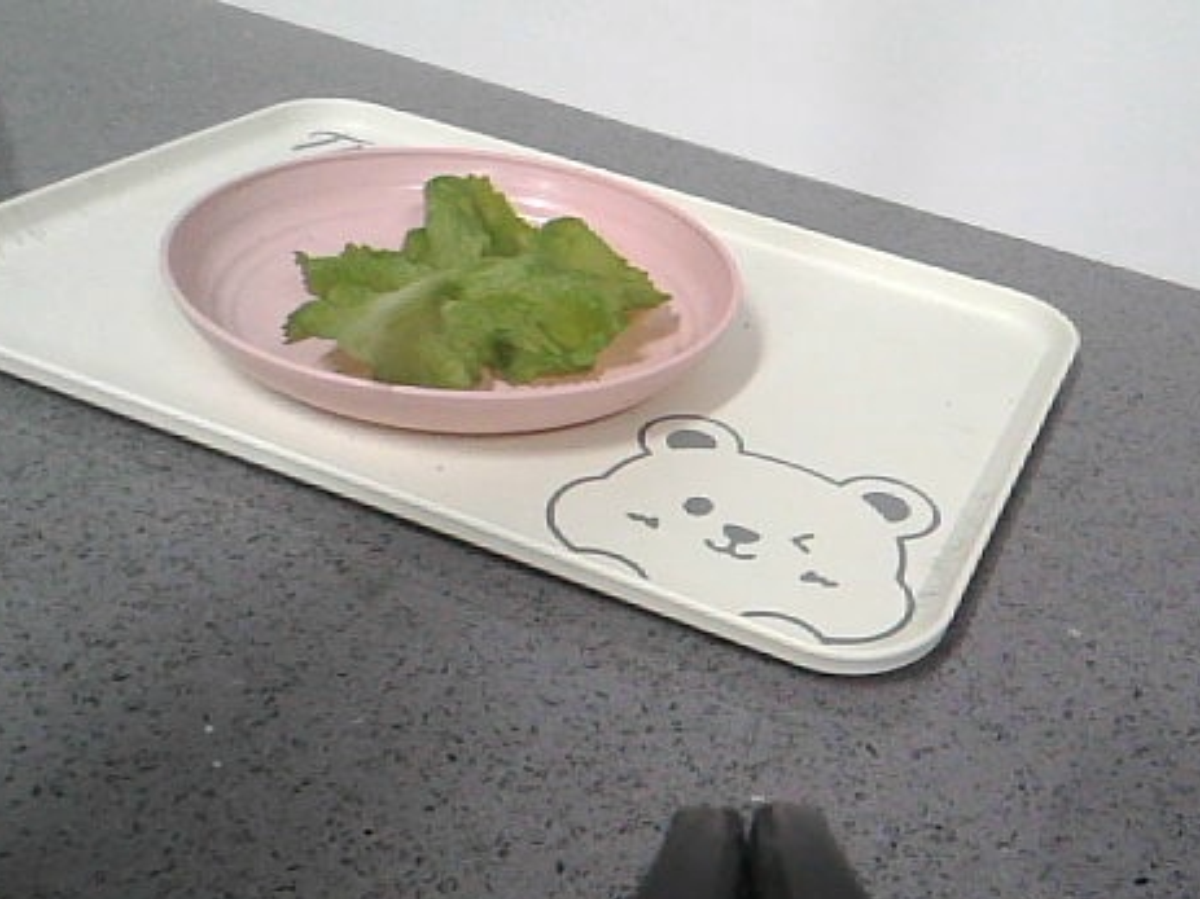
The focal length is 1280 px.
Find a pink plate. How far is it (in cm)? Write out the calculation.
Position in the image: (229, 247)
Endpoints: (174, 290), (739, 290)
Apparent size = 739 - 174 = 565 px
Real size: about 19.2 cm
Distance from the camera = focal length * real size / apparent size = 1280 * 19.2 / 565 = 43.5 cm
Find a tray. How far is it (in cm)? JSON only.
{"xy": [799, 503], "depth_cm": 41.3}
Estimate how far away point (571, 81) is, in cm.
68.8
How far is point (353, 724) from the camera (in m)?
0.31
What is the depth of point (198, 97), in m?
0.62
